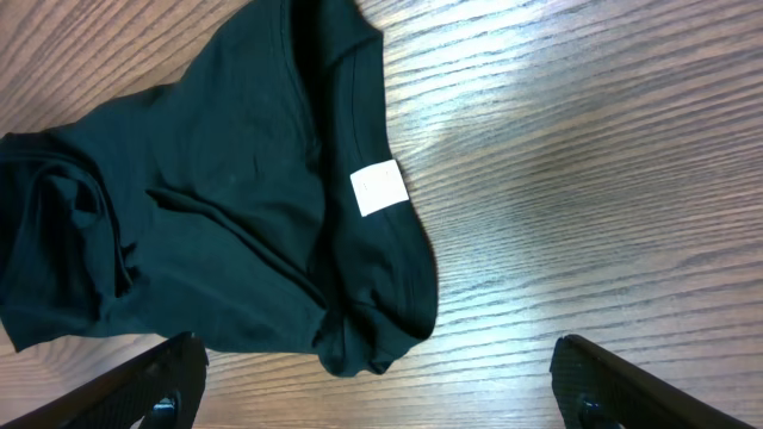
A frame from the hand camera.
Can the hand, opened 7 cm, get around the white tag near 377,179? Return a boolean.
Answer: true
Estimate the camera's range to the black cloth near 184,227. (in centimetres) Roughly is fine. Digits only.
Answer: 25
